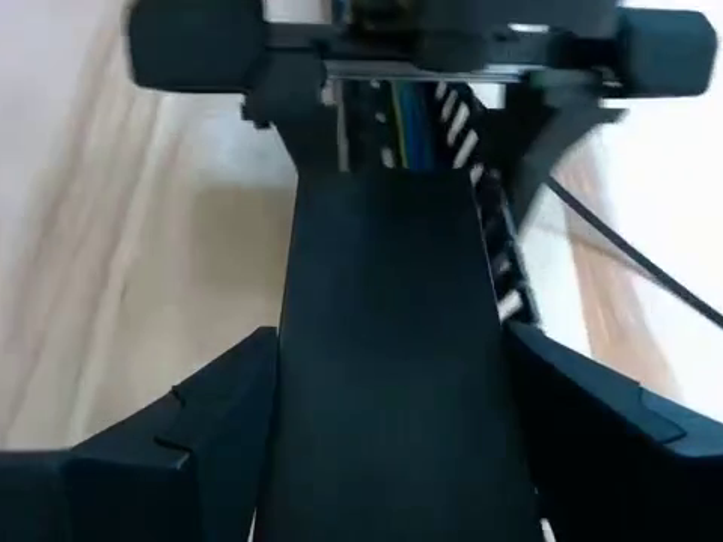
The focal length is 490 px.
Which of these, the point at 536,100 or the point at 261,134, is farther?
the point at 261,134

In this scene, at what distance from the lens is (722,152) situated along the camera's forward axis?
26.3 cm

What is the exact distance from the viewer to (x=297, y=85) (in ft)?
0.507

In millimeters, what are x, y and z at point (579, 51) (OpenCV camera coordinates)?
(72, -72, 160)

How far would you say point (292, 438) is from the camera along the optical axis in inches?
3.28

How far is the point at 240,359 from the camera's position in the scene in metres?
0.086

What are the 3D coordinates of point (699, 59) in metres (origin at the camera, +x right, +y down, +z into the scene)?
(0.102, -0.064, 0.147)

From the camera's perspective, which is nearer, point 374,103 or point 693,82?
point 693,82

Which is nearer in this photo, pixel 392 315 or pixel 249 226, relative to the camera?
pixel 392 315

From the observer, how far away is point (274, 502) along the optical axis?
0.077 meters

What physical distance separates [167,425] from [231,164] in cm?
16.4

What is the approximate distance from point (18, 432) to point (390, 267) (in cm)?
13.4

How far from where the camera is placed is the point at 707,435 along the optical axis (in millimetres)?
61

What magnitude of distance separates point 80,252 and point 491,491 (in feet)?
0.555

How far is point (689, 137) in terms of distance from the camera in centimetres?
26.4

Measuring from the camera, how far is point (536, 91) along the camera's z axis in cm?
16.1

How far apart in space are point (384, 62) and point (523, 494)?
13.2 cm
